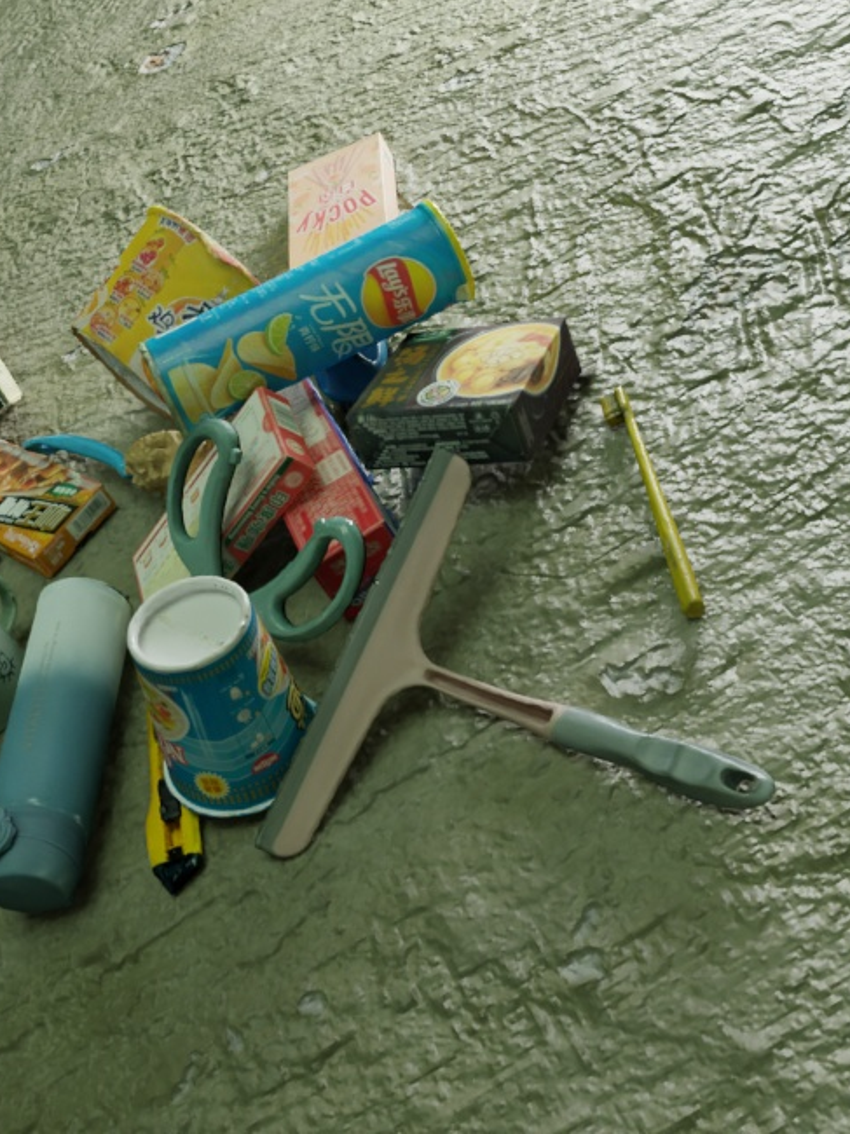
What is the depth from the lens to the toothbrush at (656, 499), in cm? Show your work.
Edge pixels: (610, 392), (700, 616)
True size across the view ~ 13.7 cm
Apparent size = sqrt((700 - 610)**2 + (616 - 392)**2) = 241 px
Focal length ~ 1600 px
Depth = focal length * true size / apparent size = 1600 * 13.7 / 241 = 91.0 cm
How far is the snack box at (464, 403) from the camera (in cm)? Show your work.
Edge pixels: (348, 411), (566, 400)
True size across the view ~ 13.6 cm
Apparent size = sqrt((566 - 348)**2 + (411 - 400)**2) = 218 px
Depth = focal length * true size / apparent size = 1600 * 13.6 / 218 = 99.8 cm
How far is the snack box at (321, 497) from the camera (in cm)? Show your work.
Edge pixels: (257, 390), (353, 618)
True size across the view ~ 15.8 cm
Apparent size = sqrt((353 - 257)**2 + (618 - 390)**2) = 247 px
Depth = focal length * true size / apparent size = 1600 * 15.8 / 247 = 102.3 cm
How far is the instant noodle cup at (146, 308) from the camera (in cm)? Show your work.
Edge pixels: (211, 237), (117, 380)
True size across the view ~ 12.6 cm
Apparent size = sqrt((211 - 117)**2 + (380 - 237)**2) = 171 px
Depth = focal length * true size / apparent size = 1600 * 12.6 / 171 = 117.9 cm
